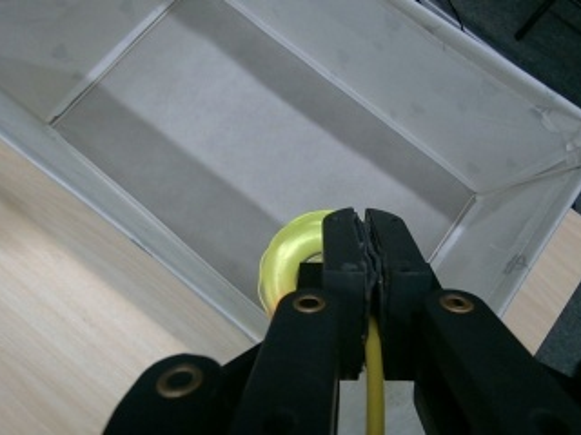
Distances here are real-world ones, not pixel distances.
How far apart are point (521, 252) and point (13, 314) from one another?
1.664 ft

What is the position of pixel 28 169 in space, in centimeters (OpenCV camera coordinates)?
(-30.2, -5.6, 48.1)

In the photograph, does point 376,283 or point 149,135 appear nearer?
point 376,283

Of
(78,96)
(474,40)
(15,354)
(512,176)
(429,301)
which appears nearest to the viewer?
(429,301)

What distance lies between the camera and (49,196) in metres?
0.474

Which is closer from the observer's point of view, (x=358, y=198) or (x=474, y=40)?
(x=474, y=40)

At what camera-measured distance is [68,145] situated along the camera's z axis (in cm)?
47.7

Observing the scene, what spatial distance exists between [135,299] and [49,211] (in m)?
0.143

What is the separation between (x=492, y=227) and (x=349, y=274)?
0.332 metres

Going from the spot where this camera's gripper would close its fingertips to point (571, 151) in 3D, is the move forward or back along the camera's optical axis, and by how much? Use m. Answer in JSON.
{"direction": "forward", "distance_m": 0.183}

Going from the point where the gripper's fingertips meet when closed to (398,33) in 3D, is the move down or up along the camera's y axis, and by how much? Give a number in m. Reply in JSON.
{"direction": "up", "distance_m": 0.172}

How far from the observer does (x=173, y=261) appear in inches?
11.96

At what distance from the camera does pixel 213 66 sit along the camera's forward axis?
1.608 feet

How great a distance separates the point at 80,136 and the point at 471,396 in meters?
0.518

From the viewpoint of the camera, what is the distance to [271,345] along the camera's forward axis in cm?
6.3

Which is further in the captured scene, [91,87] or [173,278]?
[91,87]

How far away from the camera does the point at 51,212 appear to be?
0.471 m

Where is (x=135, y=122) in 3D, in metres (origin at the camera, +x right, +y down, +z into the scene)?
(-0.181, -0.112, 0.481)

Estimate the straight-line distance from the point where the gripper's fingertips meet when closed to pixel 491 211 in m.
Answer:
0.345

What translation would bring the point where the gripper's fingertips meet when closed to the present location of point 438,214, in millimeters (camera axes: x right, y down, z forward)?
(156, -10, 339)

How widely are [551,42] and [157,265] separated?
1325 mm

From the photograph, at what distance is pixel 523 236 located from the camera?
0.940ft

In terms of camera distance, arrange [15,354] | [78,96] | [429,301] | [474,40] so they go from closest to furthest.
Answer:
[429,301], [474,40], [15,354], [78,96]

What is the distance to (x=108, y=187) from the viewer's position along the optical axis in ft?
1.488

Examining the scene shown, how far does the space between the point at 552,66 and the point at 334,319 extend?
55.87 inches

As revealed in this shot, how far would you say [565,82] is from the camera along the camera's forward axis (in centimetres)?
112.9

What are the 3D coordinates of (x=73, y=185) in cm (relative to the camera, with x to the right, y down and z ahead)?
(-14.5, -2.1, 27.8)
